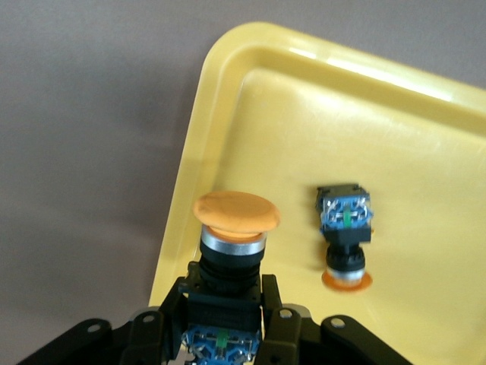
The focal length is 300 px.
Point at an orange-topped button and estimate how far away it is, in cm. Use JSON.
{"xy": [233, 213], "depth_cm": 12.4}
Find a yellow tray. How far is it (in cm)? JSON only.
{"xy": [298, 112], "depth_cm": 21.5}
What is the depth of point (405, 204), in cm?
23.0
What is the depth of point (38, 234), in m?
0.262
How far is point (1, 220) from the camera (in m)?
0.260
